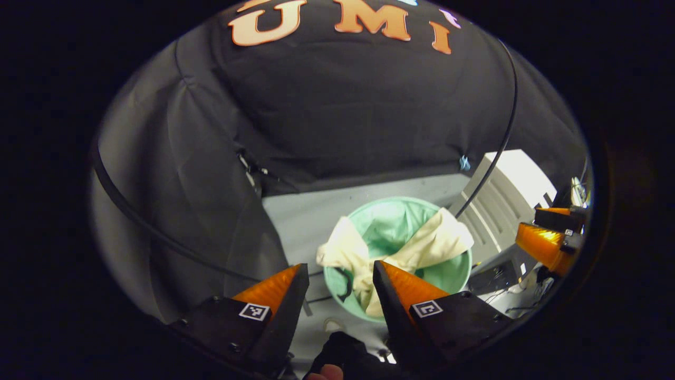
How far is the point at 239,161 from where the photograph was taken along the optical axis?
76.8 centimetres

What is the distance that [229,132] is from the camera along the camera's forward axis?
658 millimetres

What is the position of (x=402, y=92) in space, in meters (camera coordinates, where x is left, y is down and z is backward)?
(-0.302, -0.523, -0.618)

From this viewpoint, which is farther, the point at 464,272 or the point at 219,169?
the point at 219,169

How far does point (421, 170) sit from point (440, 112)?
1.580 feet

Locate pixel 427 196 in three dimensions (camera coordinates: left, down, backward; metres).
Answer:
(-0.645, 0.041, -1.086)

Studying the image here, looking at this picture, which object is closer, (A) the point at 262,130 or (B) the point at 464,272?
(B) the point at 464,272

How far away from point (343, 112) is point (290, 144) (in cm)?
33.2

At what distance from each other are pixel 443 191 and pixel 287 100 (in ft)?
3.926

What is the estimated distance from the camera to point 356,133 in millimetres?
828

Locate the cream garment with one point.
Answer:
(417, 248)

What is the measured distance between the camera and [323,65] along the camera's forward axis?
1.704ft

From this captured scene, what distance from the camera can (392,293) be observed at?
0.092m

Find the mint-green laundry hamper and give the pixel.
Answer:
[454, 266]

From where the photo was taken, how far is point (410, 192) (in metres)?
1.121

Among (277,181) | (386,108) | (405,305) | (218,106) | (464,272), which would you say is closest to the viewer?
(405,305)

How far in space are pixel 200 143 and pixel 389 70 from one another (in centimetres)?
91.1

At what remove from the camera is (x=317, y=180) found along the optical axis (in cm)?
113.3

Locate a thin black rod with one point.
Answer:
(157, 234)

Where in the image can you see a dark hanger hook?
(345, 279)

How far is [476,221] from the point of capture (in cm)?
57.2
